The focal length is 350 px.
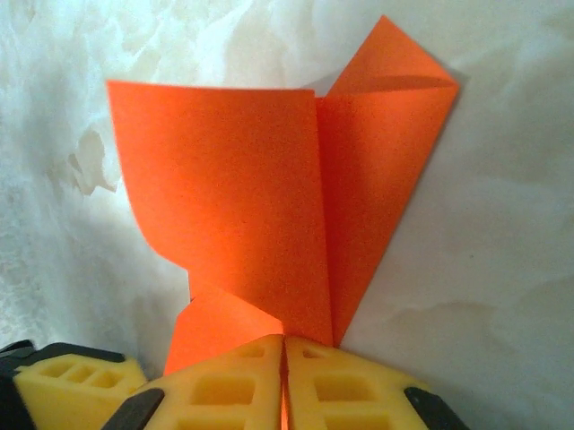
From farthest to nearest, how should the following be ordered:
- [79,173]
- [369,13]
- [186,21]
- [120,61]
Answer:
[79,173] > [120,61] > [186,21] > [369,13]

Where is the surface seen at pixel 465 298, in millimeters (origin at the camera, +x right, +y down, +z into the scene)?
(31, 14, 61)

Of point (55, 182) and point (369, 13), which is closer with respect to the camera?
point (369, 13)

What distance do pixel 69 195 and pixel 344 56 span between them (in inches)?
6.40

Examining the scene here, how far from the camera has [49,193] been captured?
7.66 inches

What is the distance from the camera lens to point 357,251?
0.072m

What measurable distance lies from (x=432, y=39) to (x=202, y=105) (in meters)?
0.043

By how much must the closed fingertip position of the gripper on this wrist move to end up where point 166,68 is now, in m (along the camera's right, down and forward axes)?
(-0.036, -0.080, 0.010)

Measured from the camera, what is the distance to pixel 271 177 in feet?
0.236

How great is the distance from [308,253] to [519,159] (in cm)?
4.3

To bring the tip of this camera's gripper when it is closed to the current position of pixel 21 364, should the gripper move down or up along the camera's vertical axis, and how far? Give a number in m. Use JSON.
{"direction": "down", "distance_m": 0.024}

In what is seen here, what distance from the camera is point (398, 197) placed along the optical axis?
0.065 metres

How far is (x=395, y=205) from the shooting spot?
0.065m

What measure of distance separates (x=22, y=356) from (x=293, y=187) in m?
0.151

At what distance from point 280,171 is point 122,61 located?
0.277 ft

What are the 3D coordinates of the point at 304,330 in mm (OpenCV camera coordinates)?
(4, 27, 85)

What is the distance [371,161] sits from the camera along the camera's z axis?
65mm

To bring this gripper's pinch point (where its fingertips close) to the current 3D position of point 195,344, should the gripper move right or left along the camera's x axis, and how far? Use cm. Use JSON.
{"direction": "left", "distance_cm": 3.0}

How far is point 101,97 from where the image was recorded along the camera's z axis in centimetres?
13.3

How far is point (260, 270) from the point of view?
0.272 ft

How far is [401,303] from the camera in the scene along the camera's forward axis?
7.0cm

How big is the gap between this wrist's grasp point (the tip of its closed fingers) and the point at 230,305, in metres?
0.021

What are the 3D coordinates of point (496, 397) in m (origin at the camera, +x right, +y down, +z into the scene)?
(0.037, 0.031, 0.061)

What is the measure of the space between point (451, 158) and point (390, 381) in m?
0.043

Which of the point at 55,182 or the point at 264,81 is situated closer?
the point at 264,81

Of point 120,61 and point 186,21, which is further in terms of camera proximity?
point 120,61

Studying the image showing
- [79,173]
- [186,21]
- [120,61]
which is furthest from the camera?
[79,173]
